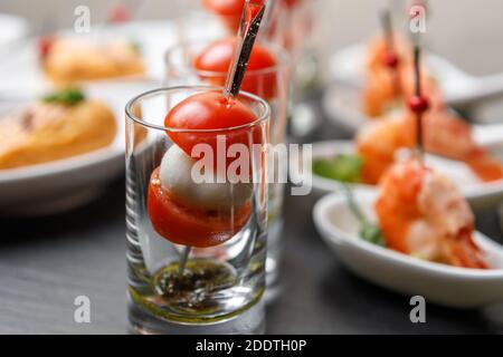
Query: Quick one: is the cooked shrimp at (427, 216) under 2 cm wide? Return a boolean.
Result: false
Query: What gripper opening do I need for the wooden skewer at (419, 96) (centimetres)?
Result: I'd estimate 0.5 cm.
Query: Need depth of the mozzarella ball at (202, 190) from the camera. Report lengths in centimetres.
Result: Roughly 38.9 cm from the viewpoint.
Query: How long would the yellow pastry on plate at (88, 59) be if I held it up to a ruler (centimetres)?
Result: Around 5.3 cm long.
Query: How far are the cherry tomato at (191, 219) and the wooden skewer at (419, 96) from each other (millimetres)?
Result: Best guess: 127 mm.
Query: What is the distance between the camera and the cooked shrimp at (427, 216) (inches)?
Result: Somewhere near 18.1 in.
